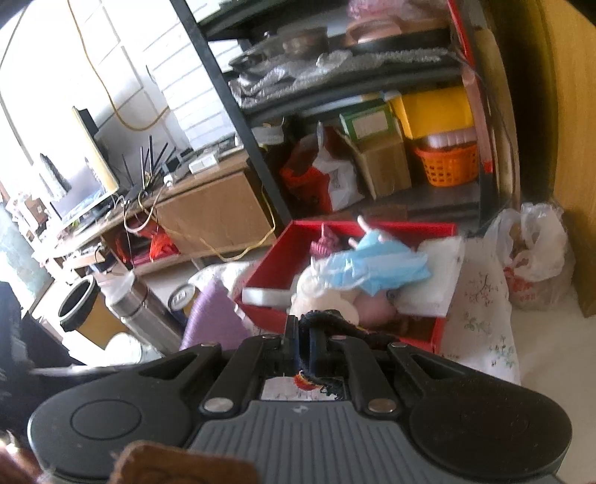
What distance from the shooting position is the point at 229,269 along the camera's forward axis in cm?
56.2

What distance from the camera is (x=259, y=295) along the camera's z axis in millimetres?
340

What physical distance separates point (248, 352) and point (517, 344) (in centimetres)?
62.6

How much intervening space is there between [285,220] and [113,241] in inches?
32.43

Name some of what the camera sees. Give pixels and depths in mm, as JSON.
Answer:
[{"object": "cream-white plush", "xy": [320, 293], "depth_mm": 264}, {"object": "folded white padded sheet", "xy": [436, 275], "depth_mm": 263}, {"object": "light blue crumpled cloth", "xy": [376, 266], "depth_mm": 263}]

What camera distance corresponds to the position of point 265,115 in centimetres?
57.8

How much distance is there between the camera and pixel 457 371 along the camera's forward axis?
0.214ft

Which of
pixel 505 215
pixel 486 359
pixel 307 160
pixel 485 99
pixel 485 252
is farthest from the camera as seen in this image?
pixel 307 160

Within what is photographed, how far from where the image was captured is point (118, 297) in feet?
0.986

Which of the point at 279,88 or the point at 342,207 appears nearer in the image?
the point at 279,88

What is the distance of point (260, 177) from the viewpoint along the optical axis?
69.2 centimetres

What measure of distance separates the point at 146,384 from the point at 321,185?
757 millimetres

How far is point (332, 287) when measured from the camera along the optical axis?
266 mm

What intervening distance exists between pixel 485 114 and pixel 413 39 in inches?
8.18

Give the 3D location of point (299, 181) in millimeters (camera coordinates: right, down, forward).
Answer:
(-3, -205, 723)

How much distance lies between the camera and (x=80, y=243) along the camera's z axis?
1.052m

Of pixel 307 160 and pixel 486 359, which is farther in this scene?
pixel 307 160

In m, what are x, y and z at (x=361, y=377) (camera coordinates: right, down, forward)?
(0.016, 0.031, 0.067)
